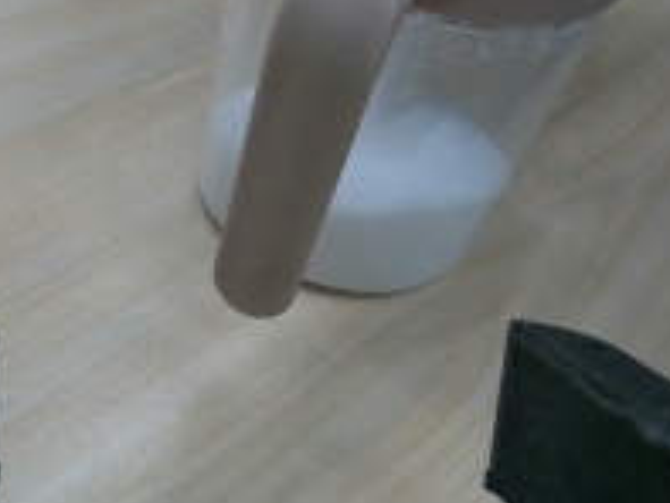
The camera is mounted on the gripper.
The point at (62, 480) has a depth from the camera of 14cm.
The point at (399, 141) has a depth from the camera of 16cm.
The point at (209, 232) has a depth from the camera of 20cm.
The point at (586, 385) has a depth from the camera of 9cm.
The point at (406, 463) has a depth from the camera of 16cm.
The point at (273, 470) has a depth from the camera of 15cm.
